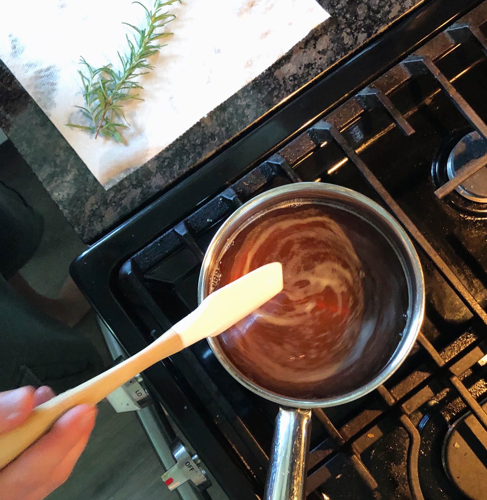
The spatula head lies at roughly 0.363 metres from the camera.
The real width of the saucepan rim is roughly 0.155 metres.
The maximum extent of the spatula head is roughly 0.080 metres.
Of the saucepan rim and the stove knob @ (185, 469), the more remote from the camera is the stove knob.
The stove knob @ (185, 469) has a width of 0.046 metres.
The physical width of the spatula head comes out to 0.025 metres.
